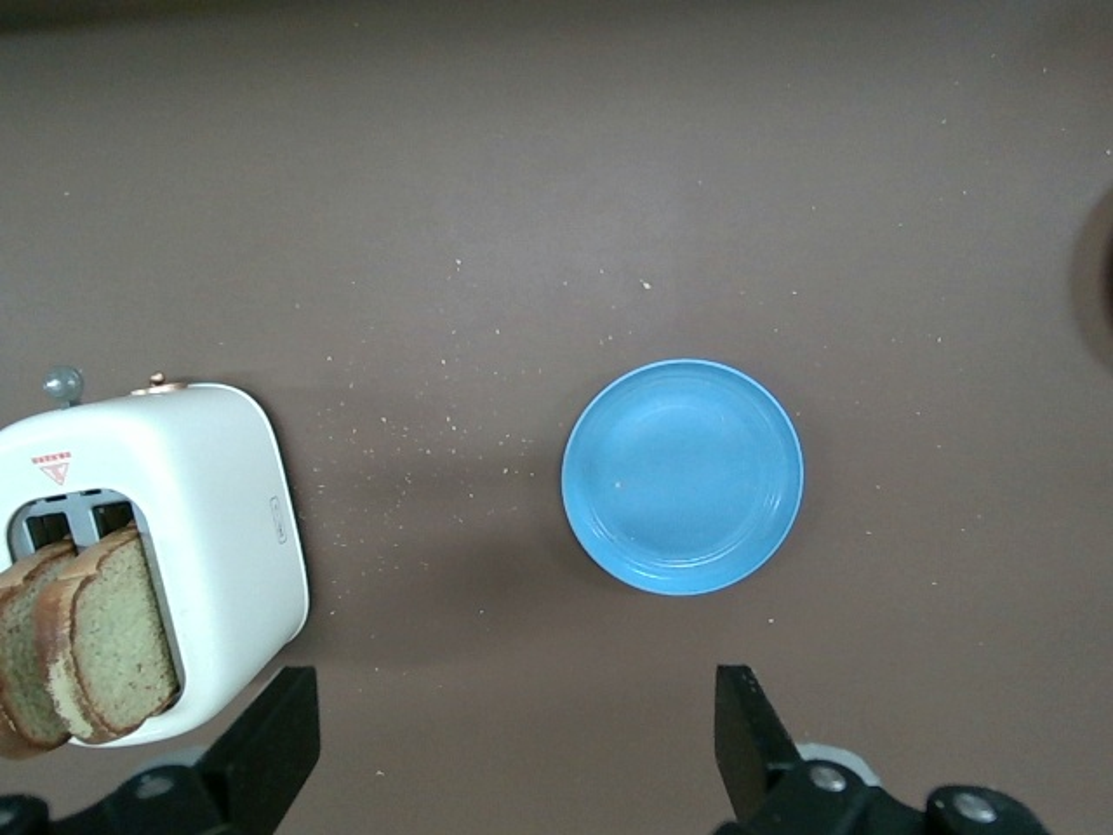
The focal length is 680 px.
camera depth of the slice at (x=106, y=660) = 15 in.
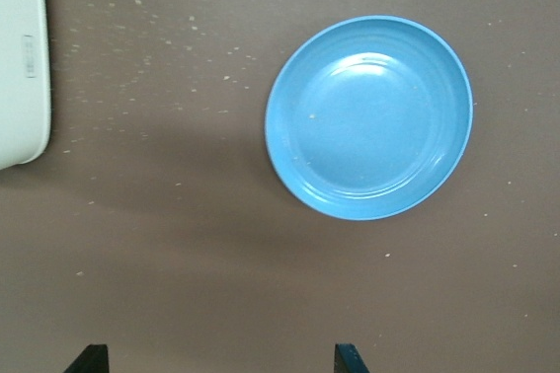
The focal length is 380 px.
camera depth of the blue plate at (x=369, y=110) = 15 in.
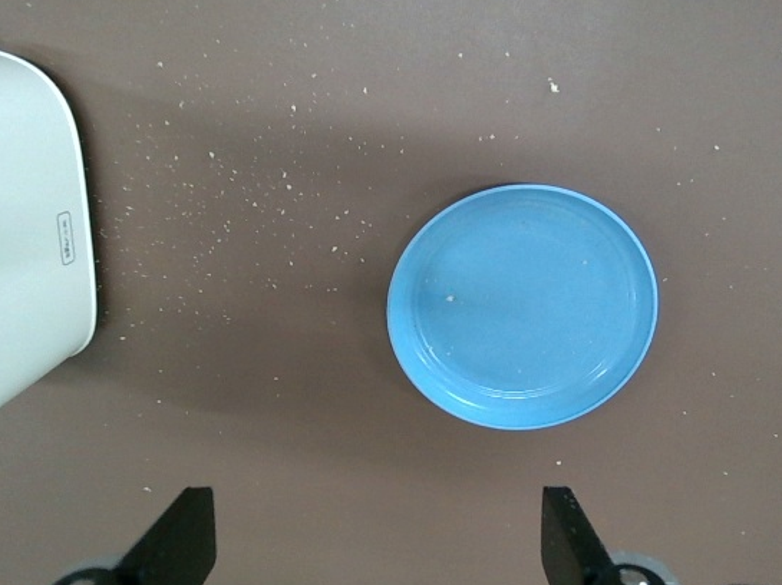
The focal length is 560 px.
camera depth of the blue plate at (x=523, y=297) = 17 in.
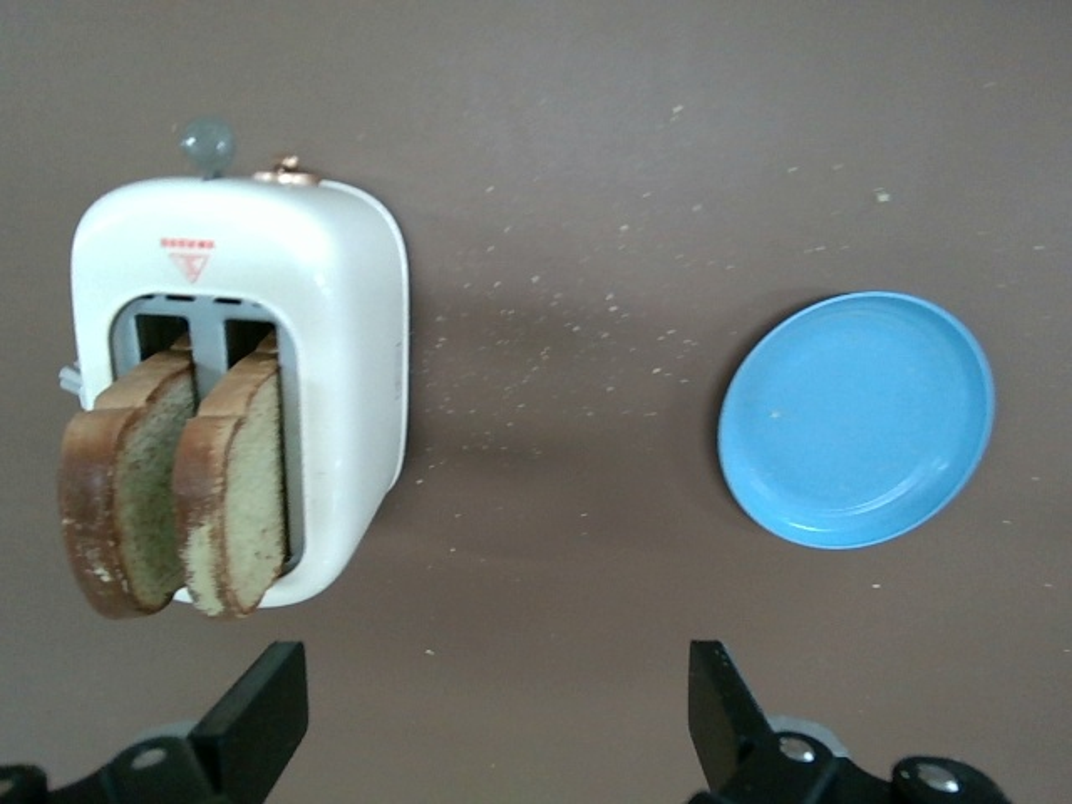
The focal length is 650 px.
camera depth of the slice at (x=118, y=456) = 10 in.
